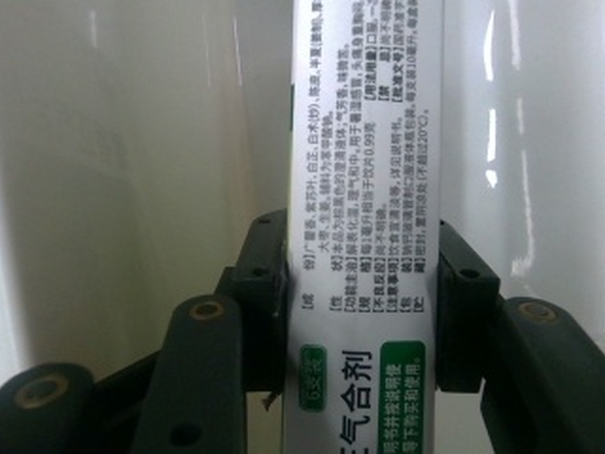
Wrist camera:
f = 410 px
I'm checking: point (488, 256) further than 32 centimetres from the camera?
no

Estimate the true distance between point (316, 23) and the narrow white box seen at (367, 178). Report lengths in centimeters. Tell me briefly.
Straight line: 3.1 centimetres.

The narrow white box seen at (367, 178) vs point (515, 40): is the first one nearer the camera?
yes

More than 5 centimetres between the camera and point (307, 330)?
yes

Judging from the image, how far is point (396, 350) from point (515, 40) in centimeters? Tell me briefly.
About 15.4 centimetres.

